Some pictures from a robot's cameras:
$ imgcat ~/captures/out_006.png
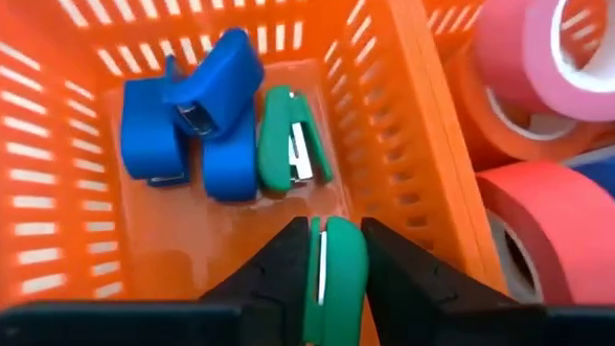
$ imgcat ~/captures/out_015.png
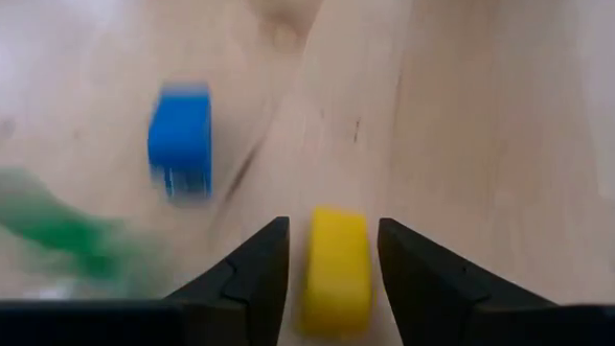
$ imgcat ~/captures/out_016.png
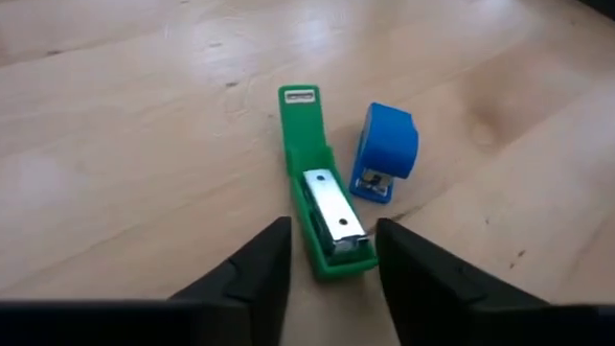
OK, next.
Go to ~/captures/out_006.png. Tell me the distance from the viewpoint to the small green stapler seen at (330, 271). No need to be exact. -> 8 cm
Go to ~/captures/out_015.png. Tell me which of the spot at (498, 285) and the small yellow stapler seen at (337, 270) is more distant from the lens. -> The small yellow stapler seen at (337, 270)
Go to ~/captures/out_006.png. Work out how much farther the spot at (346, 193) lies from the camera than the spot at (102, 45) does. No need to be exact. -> 3 cm
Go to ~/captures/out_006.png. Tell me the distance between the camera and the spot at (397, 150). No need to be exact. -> 10 cm
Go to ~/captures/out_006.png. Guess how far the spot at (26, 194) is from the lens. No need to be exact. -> 9 cm
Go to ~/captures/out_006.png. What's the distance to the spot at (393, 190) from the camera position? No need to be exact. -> 11 cm
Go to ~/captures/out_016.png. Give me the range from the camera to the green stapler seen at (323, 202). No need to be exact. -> 11 cm
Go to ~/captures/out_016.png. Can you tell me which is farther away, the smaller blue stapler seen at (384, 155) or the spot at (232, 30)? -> The spot at (232, 30)
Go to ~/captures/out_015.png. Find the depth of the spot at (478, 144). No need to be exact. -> 15 cm
